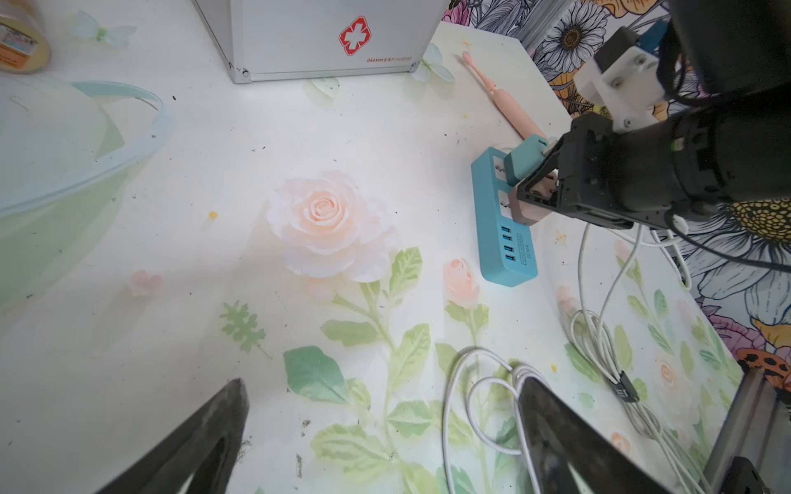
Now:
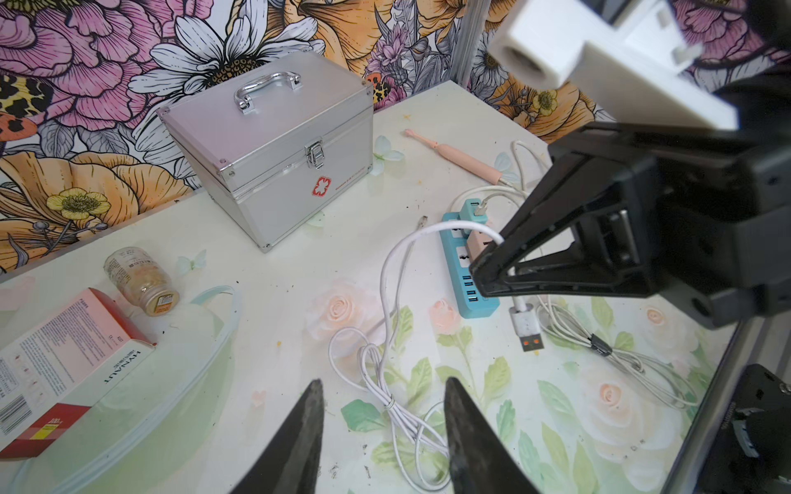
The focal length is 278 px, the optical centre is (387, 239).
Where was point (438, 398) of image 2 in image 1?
[433, 386]
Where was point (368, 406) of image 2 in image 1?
[328, 362]
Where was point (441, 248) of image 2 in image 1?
[474, 196]
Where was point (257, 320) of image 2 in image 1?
[188, 166]
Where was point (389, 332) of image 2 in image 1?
[386, 272]
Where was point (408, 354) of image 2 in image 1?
[404, 310]
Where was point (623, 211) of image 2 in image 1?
moved
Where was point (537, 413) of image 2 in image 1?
hidden
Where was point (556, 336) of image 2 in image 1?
[580, 355]
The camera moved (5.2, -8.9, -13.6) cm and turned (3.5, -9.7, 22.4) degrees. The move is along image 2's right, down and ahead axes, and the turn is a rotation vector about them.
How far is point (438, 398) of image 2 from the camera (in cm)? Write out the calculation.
Same point in image 1: (433, 386)
Lens distortion: small, but non-square pixels can throw off triangulation
Depth by eye ≈ 34.8 cm
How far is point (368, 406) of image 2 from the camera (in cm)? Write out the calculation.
Same point in image 1: (328, 362)
Lens distortion: small, but non-square pixels can throw off triangulation
Depth by eye ≈ 34.0 cm
